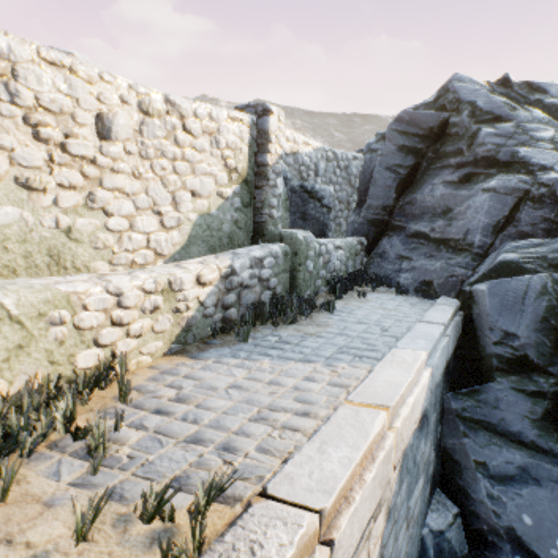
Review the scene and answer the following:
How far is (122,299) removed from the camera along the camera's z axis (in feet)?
15.4

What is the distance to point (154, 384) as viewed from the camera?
458 centimetres

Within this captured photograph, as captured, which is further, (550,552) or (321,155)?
(321,155)

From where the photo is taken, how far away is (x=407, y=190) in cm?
1124

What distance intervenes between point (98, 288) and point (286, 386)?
73.1 inches

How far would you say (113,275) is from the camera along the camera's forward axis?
4783 millimetres

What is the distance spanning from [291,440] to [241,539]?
1.27m

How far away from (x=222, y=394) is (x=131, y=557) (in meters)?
2.00

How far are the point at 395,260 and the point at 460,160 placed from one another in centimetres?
241

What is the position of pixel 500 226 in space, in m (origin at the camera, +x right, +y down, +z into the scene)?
(3.80, -0.90, 8.44)

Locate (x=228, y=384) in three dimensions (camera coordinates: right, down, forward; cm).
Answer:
(-45, 95, 463)

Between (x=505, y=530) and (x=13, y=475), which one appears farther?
(x=505, y=530)

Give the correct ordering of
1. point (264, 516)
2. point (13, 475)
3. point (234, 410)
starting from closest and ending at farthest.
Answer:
point (264, 516) < point (13, 475) < point (234, 410)

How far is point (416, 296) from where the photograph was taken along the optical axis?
30.7 ft

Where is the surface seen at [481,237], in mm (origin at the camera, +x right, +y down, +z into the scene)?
(3501, -719, 8523)

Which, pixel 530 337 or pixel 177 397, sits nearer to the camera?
pixel 177 397

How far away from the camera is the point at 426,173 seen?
1092 cm

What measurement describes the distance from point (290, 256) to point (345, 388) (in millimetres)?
3548

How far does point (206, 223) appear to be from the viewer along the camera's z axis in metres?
7.29

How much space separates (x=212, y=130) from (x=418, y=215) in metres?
5.26

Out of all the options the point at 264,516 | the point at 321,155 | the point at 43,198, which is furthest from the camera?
the point at 321,155

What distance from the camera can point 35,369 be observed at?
3927 mm

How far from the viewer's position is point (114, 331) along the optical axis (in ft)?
15.3
